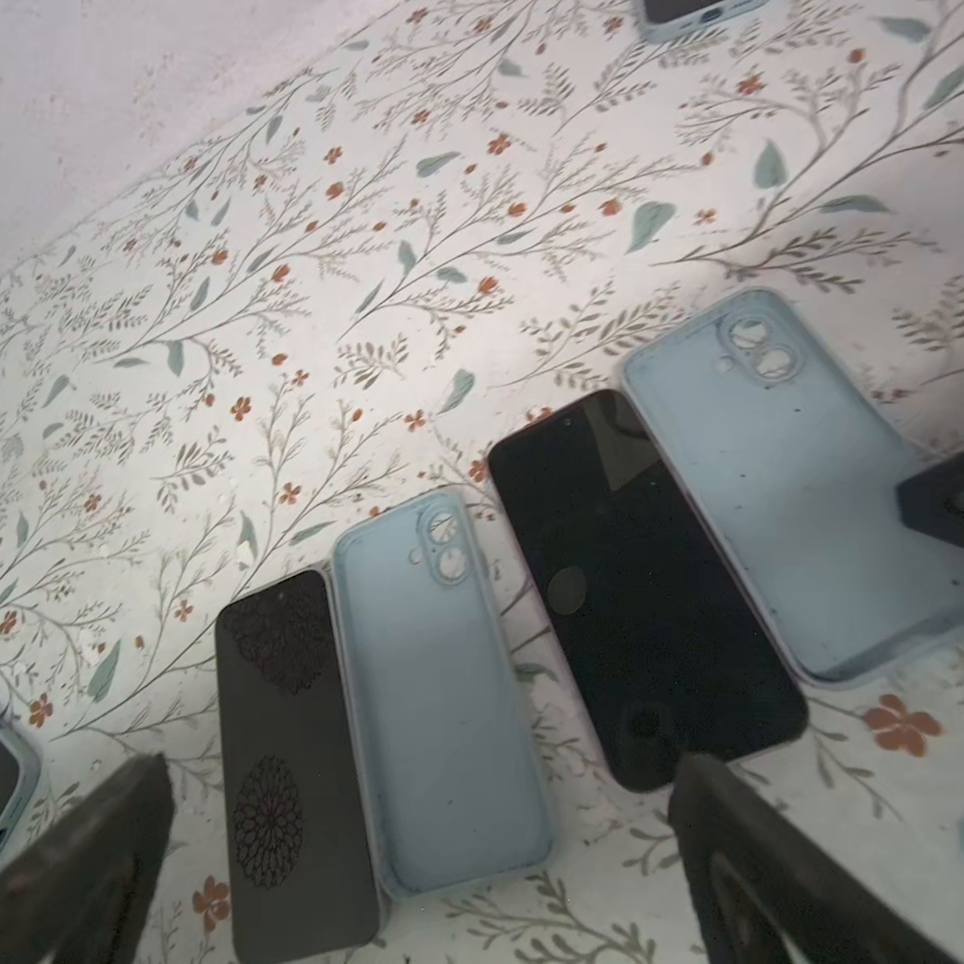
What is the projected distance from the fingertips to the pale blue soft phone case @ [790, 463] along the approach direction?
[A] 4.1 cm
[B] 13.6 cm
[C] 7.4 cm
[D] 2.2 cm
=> B
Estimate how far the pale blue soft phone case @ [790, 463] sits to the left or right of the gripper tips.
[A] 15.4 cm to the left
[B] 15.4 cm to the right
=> B
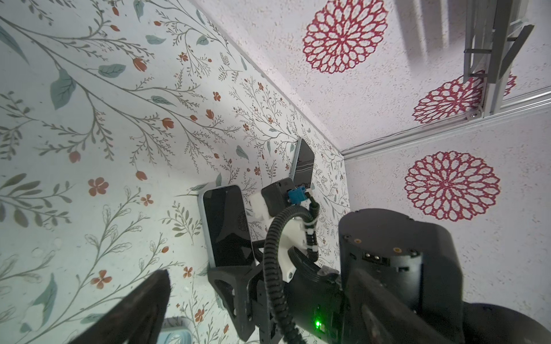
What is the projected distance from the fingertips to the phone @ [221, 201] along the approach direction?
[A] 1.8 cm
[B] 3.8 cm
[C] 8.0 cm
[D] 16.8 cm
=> D
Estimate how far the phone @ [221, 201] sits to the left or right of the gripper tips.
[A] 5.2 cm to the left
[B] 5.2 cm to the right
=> A
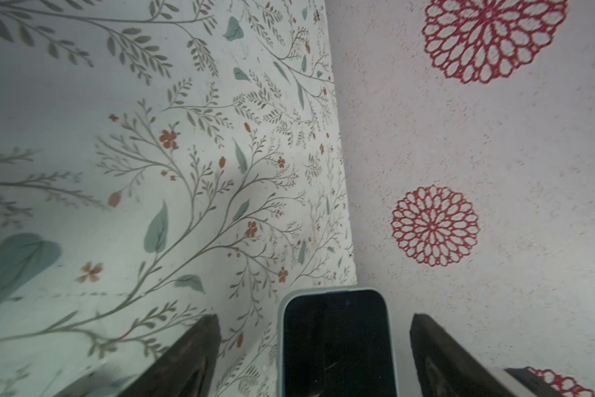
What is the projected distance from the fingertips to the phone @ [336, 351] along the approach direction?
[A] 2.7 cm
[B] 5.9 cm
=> A
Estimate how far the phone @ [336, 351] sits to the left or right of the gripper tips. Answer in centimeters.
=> 1.4 cm to the right
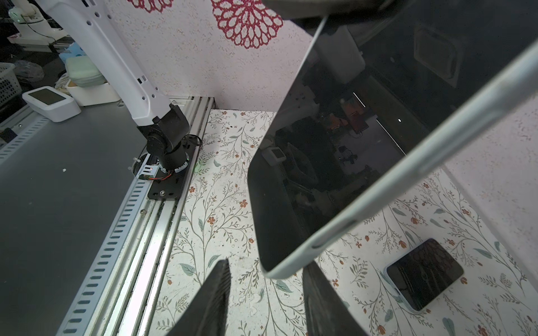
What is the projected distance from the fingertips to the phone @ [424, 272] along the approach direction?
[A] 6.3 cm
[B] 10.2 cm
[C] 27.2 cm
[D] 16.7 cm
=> D
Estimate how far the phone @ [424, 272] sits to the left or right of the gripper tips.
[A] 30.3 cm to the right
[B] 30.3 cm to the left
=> A
